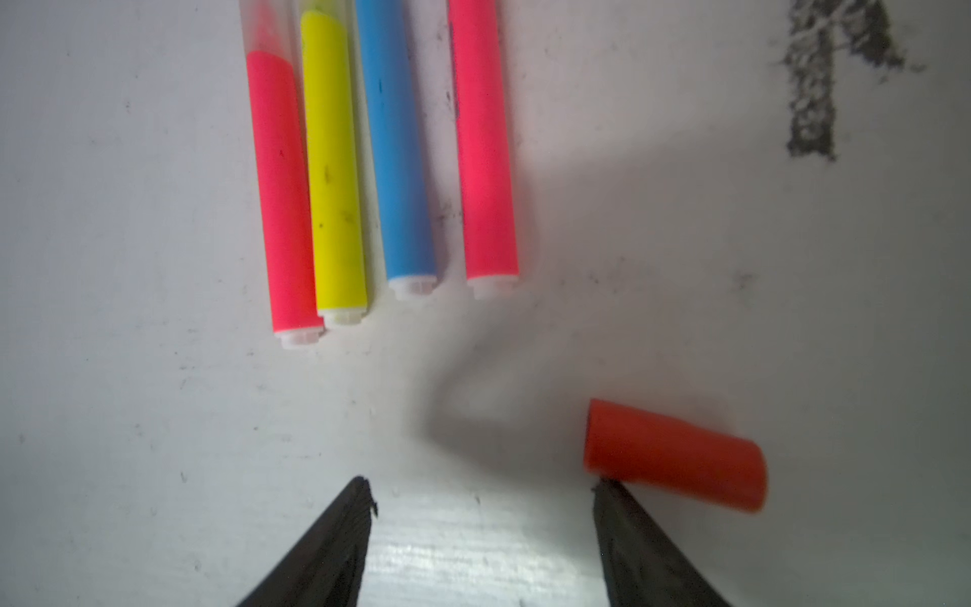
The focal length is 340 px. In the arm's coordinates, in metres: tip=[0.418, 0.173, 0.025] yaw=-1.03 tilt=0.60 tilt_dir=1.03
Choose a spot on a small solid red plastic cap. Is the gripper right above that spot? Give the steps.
Small solid red plastic cap: pixel (649, 447)
Going straight down, the gripper lands at: (493, 472)
Offset right in the image ≈ 0.044 m
Offset up in the image ≈ 0.015 m
Image right, in the arm's axes = (cos(yaw), sin(yaw)) = (cos(-1.03), sin(-1.03)) = (0.515, -0.857)
Image up, in the arm's axes = (-sin(yaw), cos(yaw)) = (0.857, 0.515)
Move = offset right × image right + offset up × image up = 0.044 × (0.515, -0.857) + 0.015 × (0.857, 0.515) = (0.036, -0.030) m
New position = tip + move = (0.418, 0.173) + (0.036, -0.030) = (0.454, 0.143) m
Distance to move = √(0.036² + (-0.030)²) = 0.047 m
Lined up (within 0.02 m)? 0.047 ≥ 0.02, so no
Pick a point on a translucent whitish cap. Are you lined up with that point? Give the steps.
Translucent whitish cap: pixel (409, 287)
Going straight down, the gripper lands at: (493, 472)
Offset right in the image ≈ -0.022 m
Offset up in the image ≈ 0.054 m
Image right, in the arm's axes = (cos(yaw), sin(yaw)) = (cos(-1.03), sin(-1.03)) = (0.515, -0.857)
Image up, in the arm's axes = (-sin(yaw), cos(yaw)) = (0.857, 0.515)
Move = offset right × image right + offset up × image up = -0.022 × (0.515, -0.857) + 0.054 × (0.857, 0.515) = (0.035, 0.047) m
New position = tip + move = (0.418, 0.173) + (0.035, 0.047) = (0.453, 0.220) m
Distance to move = √(0.035² + 0.047²) = 0.059 m
Lined up (within 0.02 m)? 0.059 ≥ 0.02, so no
